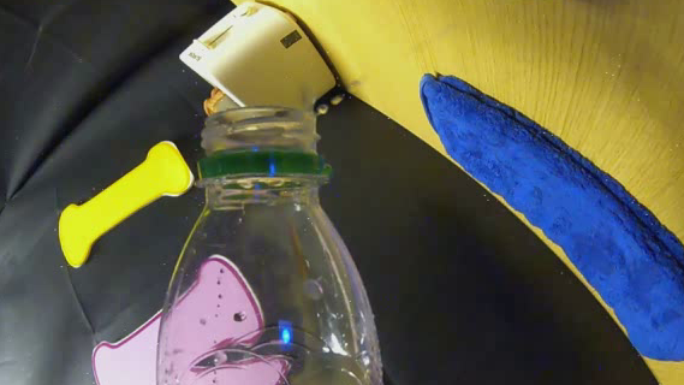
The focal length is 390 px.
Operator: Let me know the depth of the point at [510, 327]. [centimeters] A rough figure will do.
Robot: Maybe 38 cm.
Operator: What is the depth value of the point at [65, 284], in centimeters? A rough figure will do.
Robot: Depth: 56 cm.
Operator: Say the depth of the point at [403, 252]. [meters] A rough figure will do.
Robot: Estimated at 0.46 m.
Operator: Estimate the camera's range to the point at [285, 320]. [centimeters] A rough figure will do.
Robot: About 8 cm.
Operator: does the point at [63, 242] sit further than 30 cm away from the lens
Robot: Yes
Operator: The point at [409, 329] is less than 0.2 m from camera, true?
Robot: No
